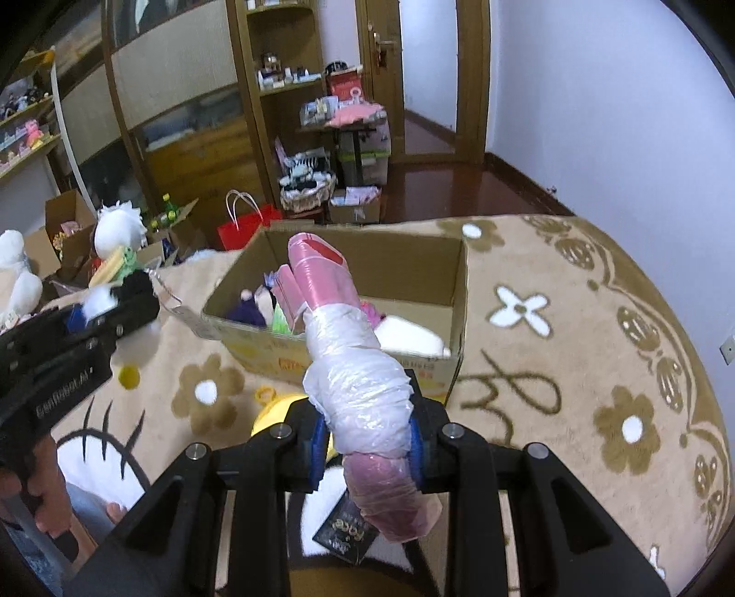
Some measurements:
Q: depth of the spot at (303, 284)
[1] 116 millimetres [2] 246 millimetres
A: [1] 116 millimetres
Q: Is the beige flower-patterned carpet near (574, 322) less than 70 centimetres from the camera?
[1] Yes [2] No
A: [1] Yes
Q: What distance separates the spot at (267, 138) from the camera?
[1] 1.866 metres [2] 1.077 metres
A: [2] 1.077 metres
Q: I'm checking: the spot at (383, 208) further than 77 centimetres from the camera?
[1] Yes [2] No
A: [1] Yes
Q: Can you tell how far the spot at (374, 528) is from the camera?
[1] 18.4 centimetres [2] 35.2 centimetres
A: [1] 18.4 centimetres
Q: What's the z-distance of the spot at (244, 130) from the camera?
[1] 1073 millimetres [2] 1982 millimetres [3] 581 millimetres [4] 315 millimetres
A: [1] 1073 millimetres
